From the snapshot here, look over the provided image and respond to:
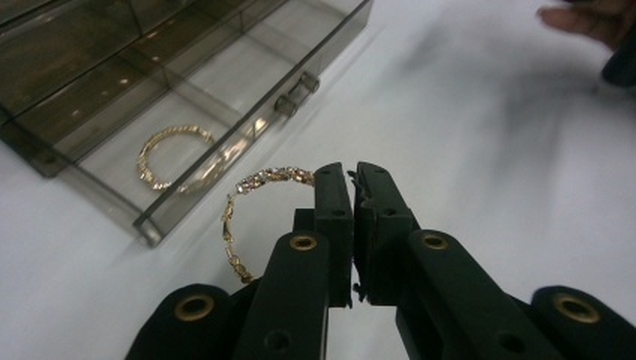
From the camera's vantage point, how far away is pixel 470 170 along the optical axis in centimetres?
20.2

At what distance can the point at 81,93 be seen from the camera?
189 mm

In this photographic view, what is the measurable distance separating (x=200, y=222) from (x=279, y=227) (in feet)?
0.132

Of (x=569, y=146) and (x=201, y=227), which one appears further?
(x=569, y=146)

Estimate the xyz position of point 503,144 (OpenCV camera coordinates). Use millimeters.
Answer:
(124, -24, 217)

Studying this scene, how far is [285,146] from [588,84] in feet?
0.829

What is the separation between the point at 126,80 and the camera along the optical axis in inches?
7.81

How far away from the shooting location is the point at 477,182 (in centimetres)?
19.9

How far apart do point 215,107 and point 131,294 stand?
0.114m

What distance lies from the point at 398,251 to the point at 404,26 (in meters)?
0.250

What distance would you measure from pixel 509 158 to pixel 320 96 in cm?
13.0

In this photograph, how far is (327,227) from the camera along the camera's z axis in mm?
75

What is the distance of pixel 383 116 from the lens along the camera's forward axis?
0.217m

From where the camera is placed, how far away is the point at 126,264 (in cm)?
15.1

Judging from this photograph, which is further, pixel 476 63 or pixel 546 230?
pixel 476 63

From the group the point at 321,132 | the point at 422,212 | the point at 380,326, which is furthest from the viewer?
the point at 321,132

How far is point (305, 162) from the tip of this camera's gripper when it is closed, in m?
0.083

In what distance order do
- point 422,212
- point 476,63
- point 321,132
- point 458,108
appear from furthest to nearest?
point 476,63, point 458,108, point 321,132, point 422,212

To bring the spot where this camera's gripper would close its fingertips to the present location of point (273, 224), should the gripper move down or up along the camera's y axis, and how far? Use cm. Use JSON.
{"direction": "down", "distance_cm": 2.1}

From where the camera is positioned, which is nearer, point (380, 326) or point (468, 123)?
point (380, 326)

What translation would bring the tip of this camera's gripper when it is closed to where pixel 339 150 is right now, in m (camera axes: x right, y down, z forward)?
(0.003, -0.020, 0.087)

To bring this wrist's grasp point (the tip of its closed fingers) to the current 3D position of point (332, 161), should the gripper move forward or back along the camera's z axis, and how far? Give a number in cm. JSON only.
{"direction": "forward", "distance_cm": 8.2}

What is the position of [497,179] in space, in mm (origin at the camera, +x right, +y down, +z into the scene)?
(111, -1, 202)

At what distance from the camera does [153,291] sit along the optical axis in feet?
0.482

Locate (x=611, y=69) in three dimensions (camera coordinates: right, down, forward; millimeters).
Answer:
(202, -76, 223)

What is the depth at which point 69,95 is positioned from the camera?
18.6 cm

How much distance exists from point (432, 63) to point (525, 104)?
7.4 centimetres
